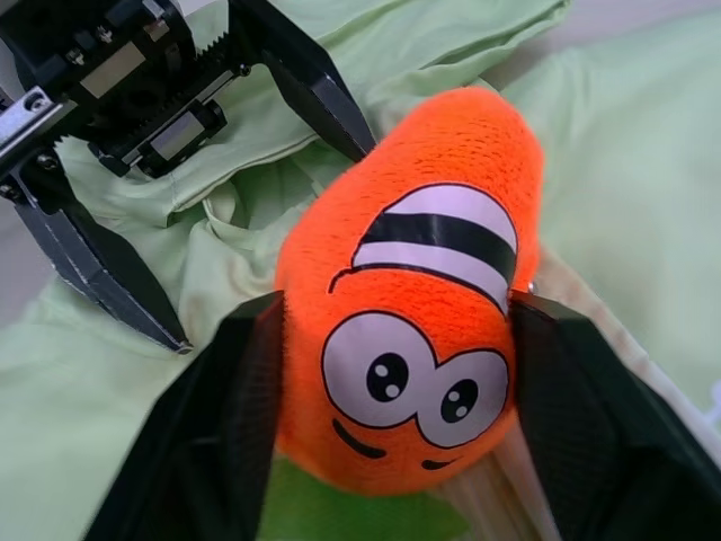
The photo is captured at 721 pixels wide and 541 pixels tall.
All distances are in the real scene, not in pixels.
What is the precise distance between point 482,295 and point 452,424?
0.026 metres

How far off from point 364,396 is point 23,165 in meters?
0.118

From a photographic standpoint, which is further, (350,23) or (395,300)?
(350,23)

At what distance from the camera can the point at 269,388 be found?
3.18 inches

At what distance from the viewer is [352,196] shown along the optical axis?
0.304ft

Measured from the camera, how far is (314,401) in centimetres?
8.6

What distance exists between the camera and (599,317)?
0.099m

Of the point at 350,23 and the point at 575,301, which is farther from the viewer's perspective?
the point at 350,23

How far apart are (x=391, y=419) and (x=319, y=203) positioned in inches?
1.86

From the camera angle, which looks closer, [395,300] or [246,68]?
[395,300]

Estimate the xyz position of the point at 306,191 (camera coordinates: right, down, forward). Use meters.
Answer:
(-0.017, -0.029, 0.164)

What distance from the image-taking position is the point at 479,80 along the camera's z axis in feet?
0.595

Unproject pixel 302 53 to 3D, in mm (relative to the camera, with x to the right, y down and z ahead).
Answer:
(-16, -66, 135)

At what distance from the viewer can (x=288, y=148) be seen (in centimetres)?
16.0

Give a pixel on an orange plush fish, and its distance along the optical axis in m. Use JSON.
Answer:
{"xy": [418, 306], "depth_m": 0.084}

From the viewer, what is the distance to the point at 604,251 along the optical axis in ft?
0.366

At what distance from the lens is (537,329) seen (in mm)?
79

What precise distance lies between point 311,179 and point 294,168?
0.039ft
